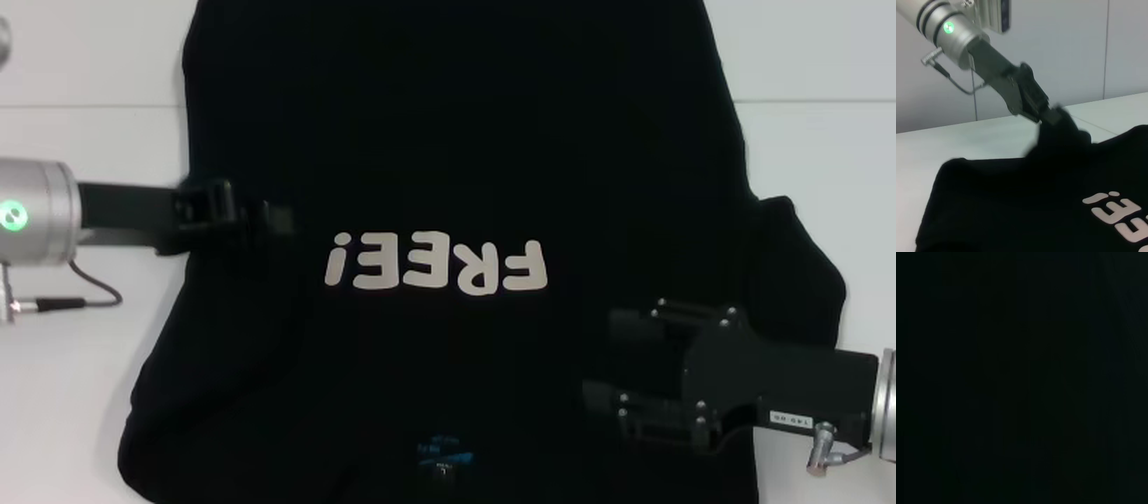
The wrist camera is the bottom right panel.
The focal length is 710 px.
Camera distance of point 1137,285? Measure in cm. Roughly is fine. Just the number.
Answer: 55
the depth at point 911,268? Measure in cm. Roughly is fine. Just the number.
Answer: 36
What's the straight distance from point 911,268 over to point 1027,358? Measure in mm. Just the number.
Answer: 80
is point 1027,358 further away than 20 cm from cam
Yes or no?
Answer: Yes
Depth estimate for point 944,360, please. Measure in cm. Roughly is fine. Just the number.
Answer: 34
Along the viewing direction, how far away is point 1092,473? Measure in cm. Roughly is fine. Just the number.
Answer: 38
